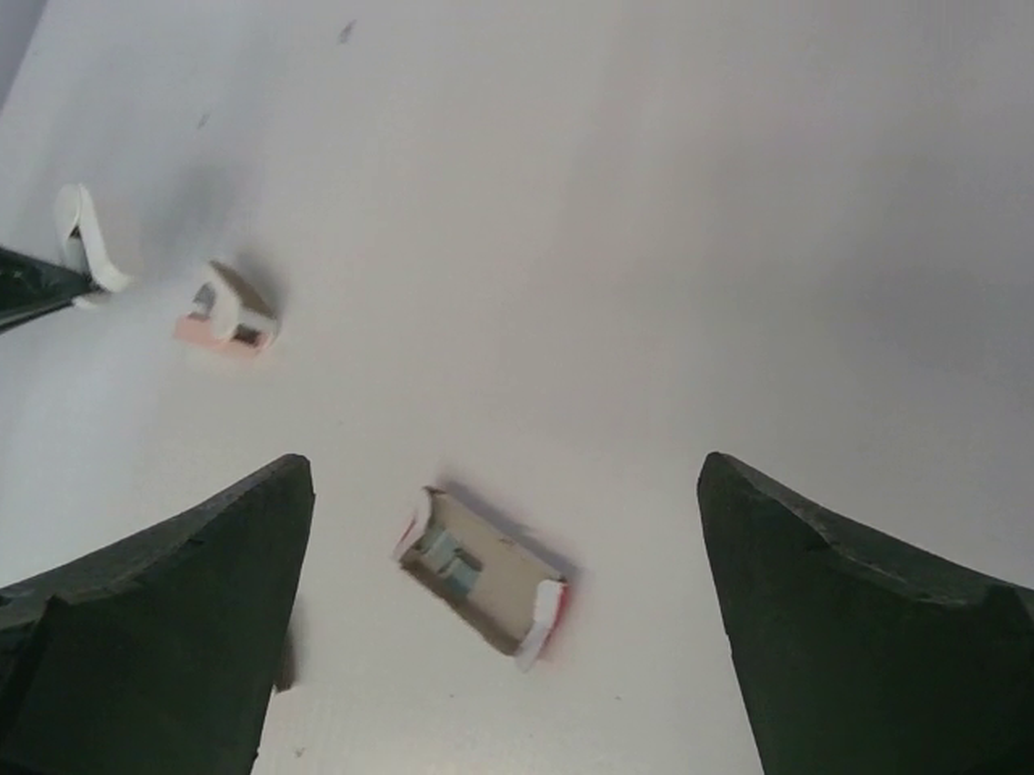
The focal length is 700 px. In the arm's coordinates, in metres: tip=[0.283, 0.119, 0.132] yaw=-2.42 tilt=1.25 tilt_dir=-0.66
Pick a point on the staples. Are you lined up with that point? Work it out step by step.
Staples: pixel (458, 573)
Where the gripper would land if it went straight down: (677, 526)
Gap right in the image ≈ -0.094 m
Gap up in the image ≈ -0.015 m
Image right, in the arm's axes = (cos(yaw), sin(yaw)) = (cos(-2.42), sin(-2.42)) = (-0.751, -0.661)
Image up, in the arm's axes = (-sin(yaw), cos(yaw)) = (0.661, -0.751)
Move = gap right × image right + gap up × image up = -0.094 × (-0.751, -0.661) + (-0.015) × (0.661, -0.751) = (0.061, 0.073) m
New position = tip + move = (0.283, 0.119) + (0.061, 0.073) = (0.344, 0.192) m
Length of the move = √(0.061² + 0.073²) = 0.095 m
Lined up (within 0.02 m)? 0.095 ≥ 0.02, so no
